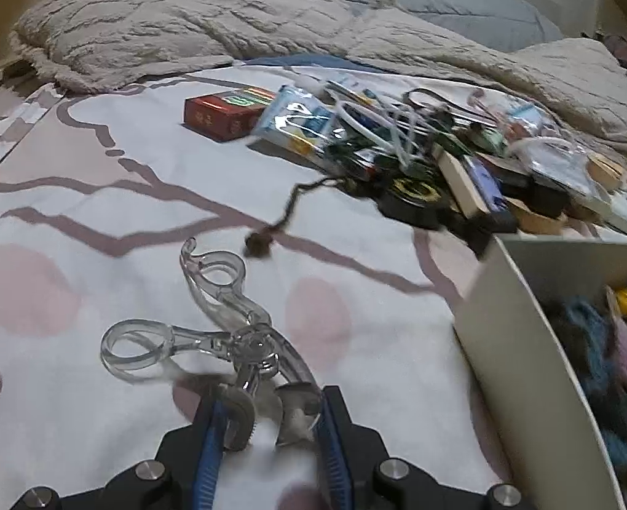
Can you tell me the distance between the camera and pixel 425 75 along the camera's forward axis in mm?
548

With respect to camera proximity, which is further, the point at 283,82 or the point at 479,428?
the point at 283,82

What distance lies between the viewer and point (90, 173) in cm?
20.4

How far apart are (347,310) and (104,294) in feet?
0.330

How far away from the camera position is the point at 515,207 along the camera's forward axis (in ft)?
0.853

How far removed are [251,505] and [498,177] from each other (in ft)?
0.932

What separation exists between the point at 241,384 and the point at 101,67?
1.361ft

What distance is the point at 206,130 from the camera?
28.6cm

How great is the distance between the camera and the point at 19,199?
0.558 feet

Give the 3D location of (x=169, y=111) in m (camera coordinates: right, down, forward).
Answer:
(-0.127, -0.136, 0.313)

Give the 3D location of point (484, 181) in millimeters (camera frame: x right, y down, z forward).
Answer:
(130, -58, 263)

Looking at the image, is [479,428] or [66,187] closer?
[479,428]

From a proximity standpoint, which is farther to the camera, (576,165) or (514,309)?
(576,165)

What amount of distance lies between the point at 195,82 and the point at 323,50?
0.276 m

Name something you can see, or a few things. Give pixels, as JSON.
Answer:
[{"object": "clear-handled scissors", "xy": [211, 330]}]

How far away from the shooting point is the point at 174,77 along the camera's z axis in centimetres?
41.7

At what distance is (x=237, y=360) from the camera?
0.374ft

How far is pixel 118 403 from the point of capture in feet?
0.332
